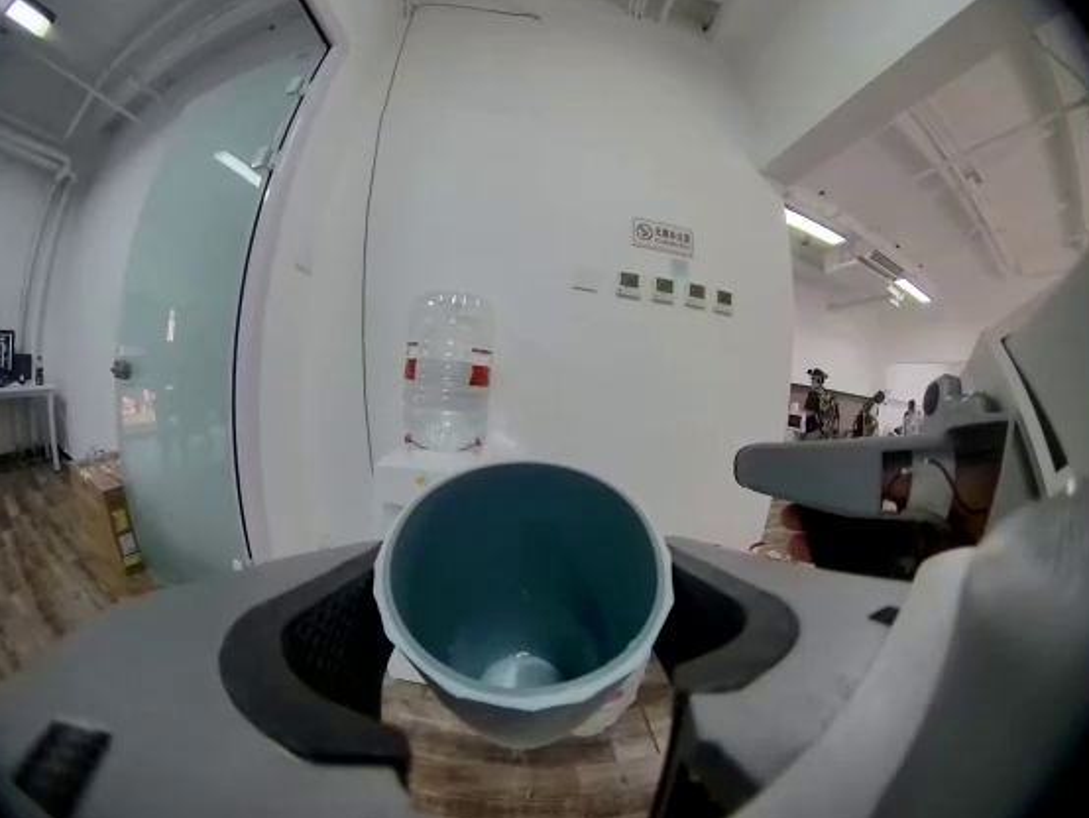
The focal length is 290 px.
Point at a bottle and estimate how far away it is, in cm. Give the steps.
Position in the image: (451, 325)
Endpoints: (443, 451), (452, 292)
Apparent span = sqrt((452 - 443)^2 + (451 - 292)^2) = 159 px
Real span: about 43.6 cm
Depth = focal length * real span / apparent span = 290 * 43.6 / 159 = 79.5 cm
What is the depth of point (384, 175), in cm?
93.5
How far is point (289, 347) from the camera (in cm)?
87.4
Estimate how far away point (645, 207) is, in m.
0.986
